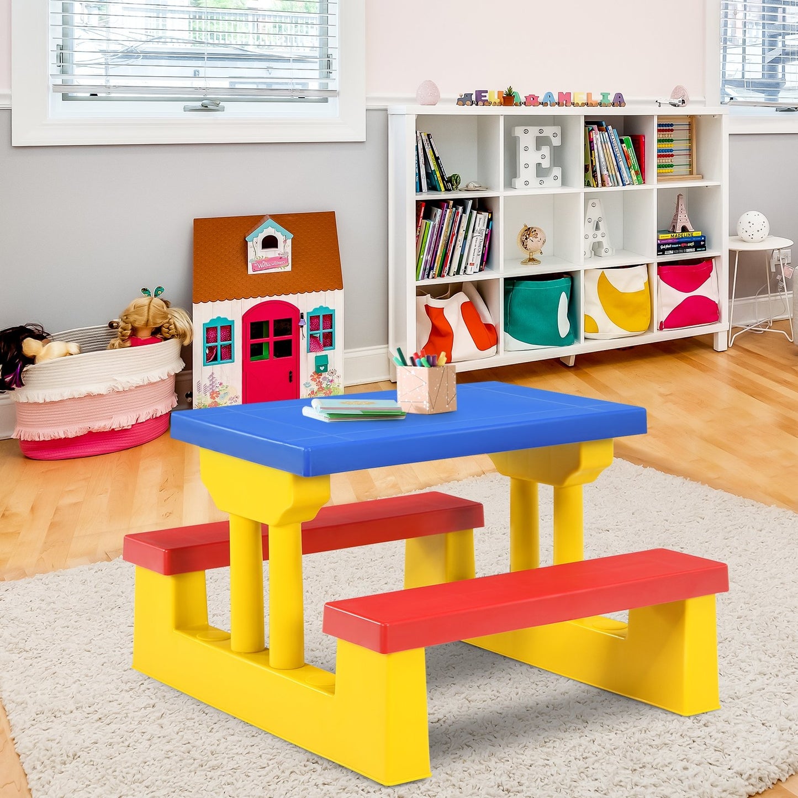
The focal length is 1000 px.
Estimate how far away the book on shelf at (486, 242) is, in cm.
368.8
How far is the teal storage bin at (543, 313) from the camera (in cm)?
377.1
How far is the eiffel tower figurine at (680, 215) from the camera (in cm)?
416.4
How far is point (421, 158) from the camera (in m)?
3.52
